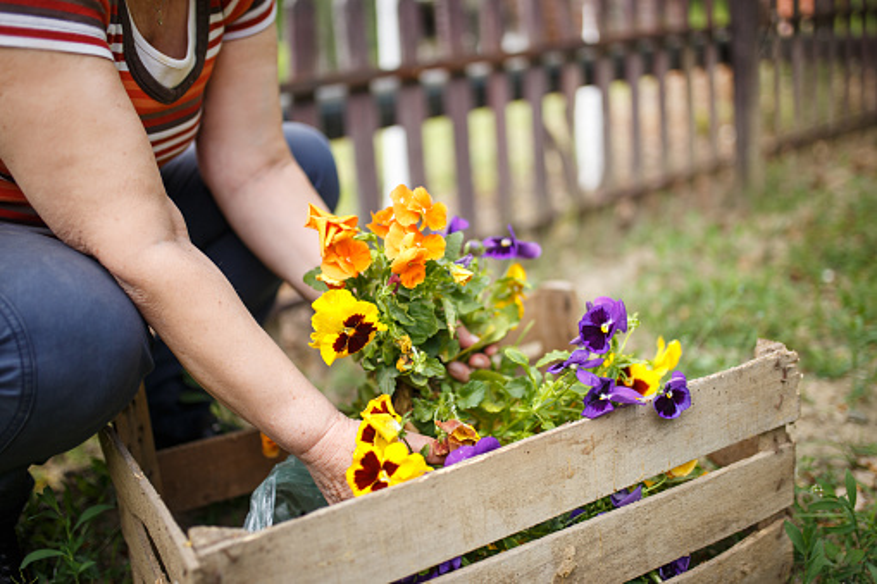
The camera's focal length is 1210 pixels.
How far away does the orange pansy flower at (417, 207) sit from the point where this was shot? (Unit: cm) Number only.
114.8

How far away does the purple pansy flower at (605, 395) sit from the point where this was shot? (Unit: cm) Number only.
110.2

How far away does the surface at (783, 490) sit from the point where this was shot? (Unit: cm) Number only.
121.9

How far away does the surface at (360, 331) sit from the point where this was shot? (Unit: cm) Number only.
113.4

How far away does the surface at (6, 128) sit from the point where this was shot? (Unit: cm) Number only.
102.1

